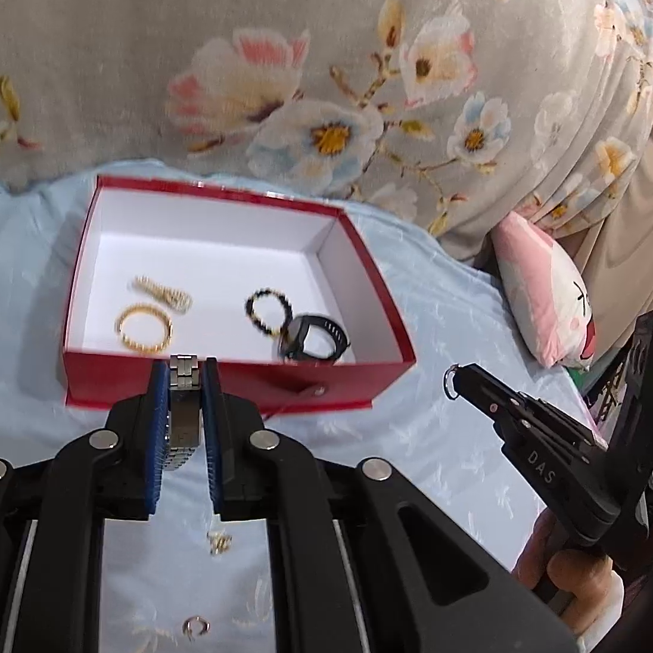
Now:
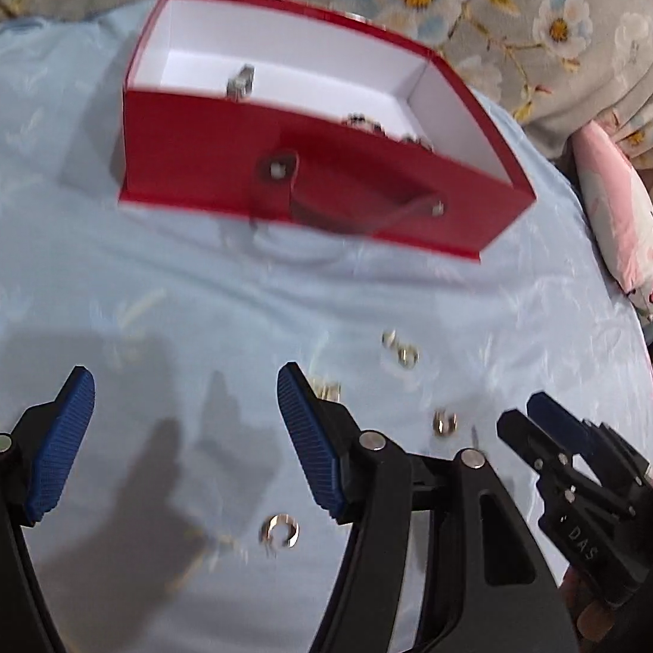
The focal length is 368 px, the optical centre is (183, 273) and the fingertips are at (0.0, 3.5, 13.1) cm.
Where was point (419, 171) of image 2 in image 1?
[302, 374]
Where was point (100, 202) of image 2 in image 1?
[52, 408]
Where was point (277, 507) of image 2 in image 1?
[192, 612]
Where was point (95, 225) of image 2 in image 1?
[49, 426]
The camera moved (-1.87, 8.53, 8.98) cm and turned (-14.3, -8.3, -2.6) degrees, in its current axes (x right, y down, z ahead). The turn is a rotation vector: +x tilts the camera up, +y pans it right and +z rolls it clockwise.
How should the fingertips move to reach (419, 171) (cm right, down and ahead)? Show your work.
Same point in image 1: (302, 374)
Lens distortion: too large to triangulate
Estimated depth ~ 19.7 cm
Right of the camera ~ 15.4 cm
Down from the camera ~ -6.6 cm
From the fingertips = (right, down, depth) - fingertips = (15.4, -6.6, 19.7) - (0.0, 3.5, 13.1) = (15.4, -10.1, 6.6) cm
Is that point where the fingertips would close? no
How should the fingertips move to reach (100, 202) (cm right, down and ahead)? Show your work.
Same point in image 1: (52, 408)
Lens distortion: too large to triangulate
Estimated depth ~ 24.8 cm
Right of the camera ~ -5.8 cm
Down from the camera ~ -5.0 cm
From the fingertips = (right, down, depth) - fingertips = (-5.8, -5.0, 24.8) - (0.0, 3.5, 13.1) = (-5.8, -8.5, 11.7) cm
Is that point where the fingertips would close? no
